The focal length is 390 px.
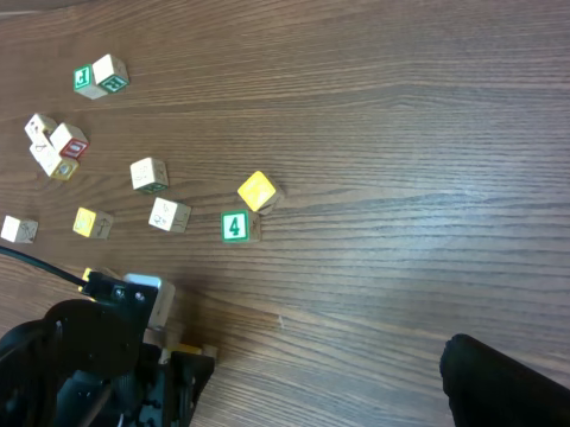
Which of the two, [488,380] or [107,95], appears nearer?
[488,380]

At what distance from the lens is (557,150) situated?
1.048 feet

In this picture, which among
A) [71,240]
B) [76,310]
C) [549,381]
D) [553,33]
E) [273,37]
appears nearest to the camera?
[549,381]

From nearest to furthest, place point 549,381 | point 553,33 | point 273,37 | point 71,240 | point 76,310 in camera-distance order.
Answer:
point 549,381, point 76,310, point 553,33, point 273,37, point 71,240

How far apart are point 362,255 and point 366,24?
0.750 feet

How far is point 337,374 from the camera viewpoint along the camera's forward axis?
354mm

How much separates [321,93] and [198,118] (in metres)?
0.145

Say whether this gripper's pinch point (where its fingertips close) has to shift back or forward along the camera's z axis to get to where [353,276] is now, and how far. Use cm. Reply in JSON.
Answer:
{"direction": "forward", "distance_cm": 26.6}

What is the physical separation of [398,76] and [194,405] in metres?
0.354

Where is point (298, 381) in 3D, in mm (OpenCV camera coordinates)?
(12, 159, 365)

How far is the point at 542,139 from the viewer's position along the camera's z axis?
324mm

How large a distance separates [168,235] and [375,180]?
236 mm

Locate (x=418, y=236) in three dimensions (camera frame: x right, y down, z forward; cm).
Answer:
(11.6, 2.0, 34.6)

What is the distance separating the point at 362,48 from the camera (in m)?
0.384

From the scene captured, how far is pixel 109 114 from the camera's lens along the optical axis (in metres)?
0.489

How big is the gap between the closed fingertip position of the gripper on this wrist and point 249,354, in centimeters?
31.0

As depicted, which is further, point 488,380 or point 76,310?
point 76,310

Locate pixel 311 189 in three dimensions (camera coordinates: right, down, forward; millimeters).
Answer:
(26, -24, 384)

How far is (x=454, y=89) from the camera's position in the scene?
0.351 meters

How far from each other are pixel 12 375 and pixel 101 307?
0.575 ft

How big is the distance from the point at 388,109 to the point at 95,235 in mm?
357

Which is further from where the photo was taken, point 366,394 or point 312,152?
point 312,152

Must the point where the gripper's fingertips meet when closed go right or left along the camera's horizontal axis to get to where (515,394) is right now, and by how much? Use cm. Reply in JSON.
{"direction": "right", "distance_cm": 4.9}

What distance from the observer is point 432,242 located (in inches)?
13.44

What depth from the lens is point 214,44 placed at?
44.6 cm

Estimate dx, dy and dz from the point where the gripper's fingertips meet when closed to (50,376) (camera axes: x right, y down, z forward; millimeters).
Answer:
(-50, 5, -6)

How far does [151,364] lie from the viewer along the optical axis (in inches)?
11.62
